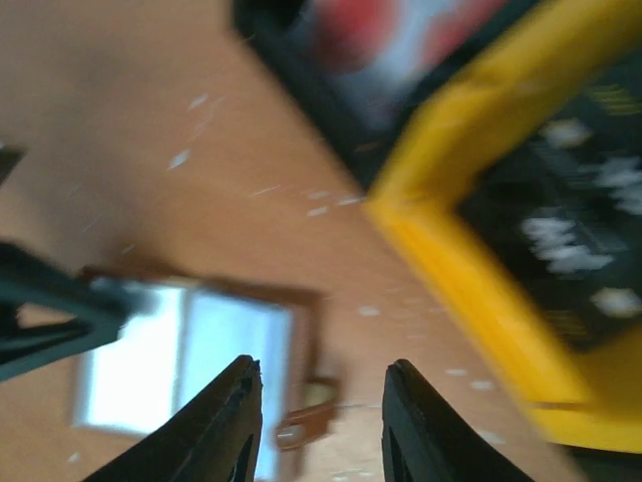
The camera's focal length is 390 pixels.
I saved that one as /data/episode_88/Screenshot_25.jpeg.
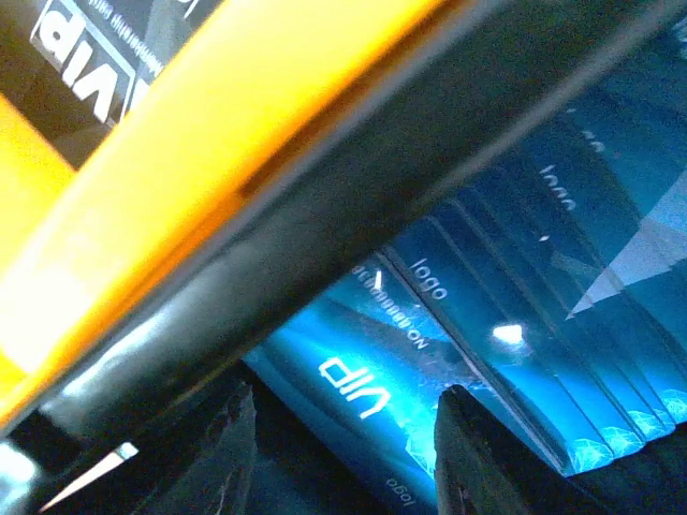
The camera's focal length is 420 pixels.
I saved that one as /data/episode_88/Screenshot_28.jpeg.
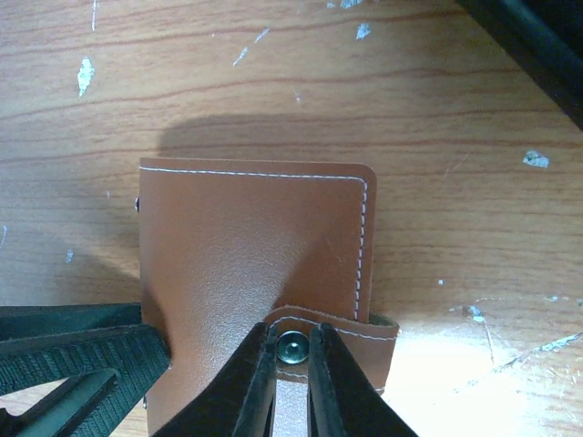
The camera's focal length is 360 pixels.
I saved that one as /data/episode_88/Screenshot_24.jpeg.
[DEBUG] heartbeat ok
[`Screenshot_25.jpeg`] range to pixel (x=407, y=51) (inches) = 7.7
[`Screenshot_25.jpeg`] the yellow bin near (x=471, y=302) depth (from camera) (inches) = 6.1
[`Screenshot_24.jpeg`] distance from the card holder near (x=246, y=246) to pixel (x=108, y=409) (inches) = 2.5
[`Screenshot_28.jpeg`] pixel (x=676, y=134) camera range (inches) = 3.7
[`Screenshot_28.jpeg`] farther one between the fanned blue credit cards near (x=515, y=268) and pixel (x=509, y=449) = fanned blue credit cards near (x=515, y=268)
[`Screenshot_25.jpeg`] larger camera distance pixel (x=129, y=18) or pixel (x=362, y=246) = pixel (x=129, y=18)
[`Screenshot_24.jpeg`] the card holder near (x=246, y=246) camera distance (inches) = 4.2
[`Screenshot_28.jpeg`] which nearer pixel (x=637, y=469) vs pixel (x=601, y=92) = pixel (x=601, y=92)
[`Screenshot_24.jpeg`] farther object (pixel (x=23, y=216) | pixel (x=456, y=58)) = pixel (x=23, y=216)
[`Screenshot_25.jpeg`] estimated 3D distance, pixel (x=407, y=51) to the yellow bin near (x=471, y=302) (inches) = 5.0
